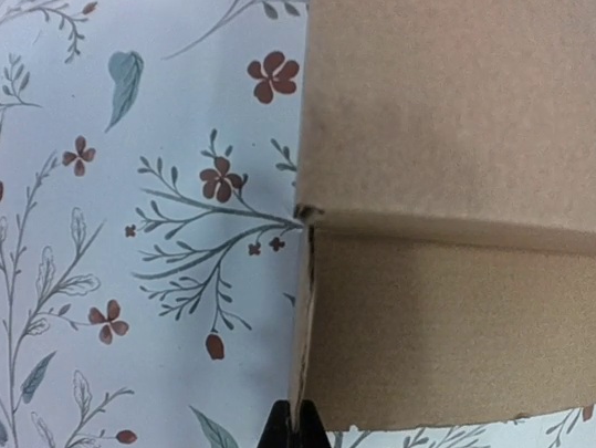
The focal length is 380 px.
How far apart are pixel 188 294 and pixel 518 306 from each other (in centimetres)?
10.2

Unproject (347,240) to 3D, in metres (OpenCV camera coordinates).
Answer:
(0.013, 0.004, 0.102)

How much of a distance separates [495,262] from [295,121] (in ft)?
0.243

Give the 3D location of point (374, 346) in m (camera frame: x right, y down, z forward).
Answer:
(0.022, 0.035, 0.104)

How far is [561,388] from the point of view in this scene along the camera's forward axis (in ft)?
0.347

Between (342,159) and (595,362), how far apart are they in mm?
130

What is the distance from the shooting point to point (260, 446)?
7.0cm

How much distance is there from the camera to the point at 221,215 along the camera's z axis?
109 millimetres

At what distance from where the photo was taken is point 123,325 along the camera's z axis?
0.354 feet

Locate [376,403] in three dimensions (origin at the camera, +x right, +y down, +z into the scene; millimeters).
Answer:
(24, 55, 105)

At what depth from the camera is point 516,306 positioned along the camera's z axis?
0.104 meters

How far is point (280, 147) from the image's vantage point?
0.360ft

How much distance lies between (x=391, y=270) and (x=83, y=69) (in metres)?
0.121

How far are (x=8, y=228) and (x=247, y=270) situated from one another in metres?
0.089

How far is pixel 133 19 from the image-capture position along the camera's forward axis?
110 millimetres

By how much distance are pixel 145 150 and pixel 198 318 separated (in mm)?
54

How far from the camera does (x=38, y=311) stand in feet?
0.352

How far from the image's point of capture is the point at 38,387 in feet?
0.350
